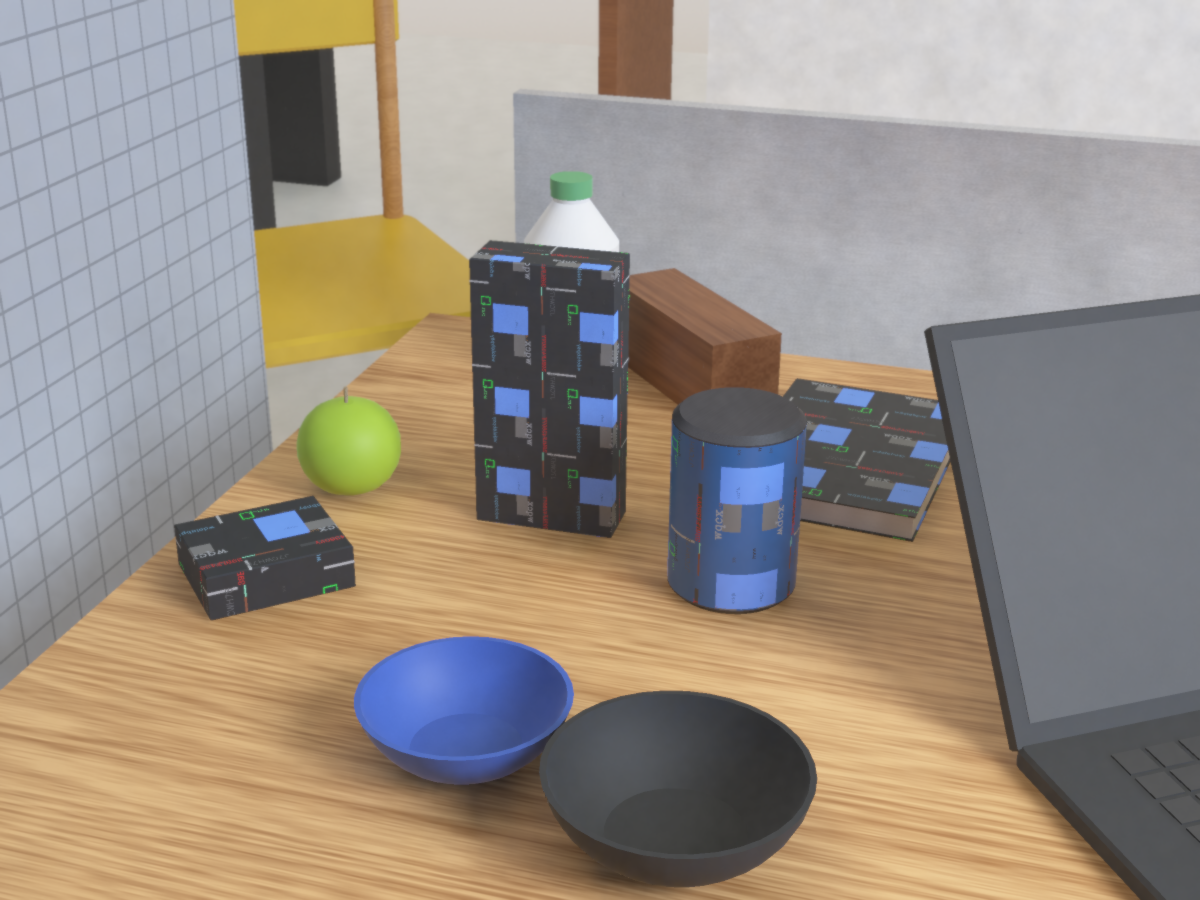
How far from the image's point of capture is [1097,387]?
2.680 ft

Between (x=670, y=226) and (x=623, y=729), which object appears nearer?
(x=623, y=729)

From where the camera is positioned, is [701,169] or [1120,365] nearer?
[1120,365]

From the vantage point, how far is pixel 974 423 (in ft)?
2.61

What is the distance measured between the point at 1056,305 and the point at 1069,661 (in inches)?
27.76

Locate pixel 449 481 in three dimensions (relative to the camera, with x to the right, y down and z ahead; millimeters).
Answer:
(-98, 21, 1051)

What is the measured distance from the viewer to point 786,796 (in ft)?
2.37

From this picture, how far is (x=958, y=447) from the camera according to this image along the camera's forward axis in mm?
791

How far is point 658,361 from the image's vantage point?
1.18 metres

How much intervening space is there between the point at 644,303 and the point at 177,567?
40.8 cm

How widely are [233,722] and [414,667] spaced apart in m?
0.09

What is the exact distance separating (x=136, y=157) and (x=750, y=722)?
68.5 centimetres

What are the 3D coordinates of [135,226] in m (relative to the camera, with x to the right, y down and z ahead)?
(-0.343, -0.165, 1.191)

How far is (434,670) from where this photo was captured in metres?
0.81

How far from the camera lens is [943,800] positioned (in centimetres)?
75.3

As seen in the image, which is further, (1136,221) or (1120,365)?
(1136,221)

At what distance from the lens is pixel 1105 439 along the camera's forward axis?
0.81 metres
